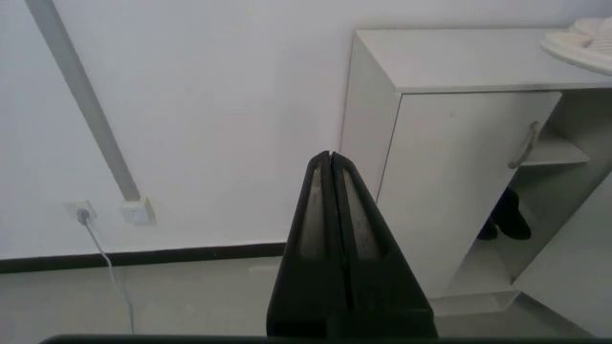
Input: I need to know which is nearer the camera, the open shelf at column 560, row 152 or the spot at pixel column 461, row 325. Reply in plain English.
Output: Between the spot at pixel column 461, row 325 and the open shelf at column 560, row 152, the nearer to the camera turns out to be the open shelf at column 560, row 152.
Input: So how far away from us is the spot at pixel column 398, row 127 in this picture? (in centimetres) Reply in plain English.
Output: The distance from the camera to the spot at pixel column 398, row 127 comes out to 42.8 cm.
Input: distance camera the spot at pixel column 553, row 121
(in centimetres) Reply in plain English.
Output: The spot at pixel column 553, row 121 is at a depth of 71.9 cm.
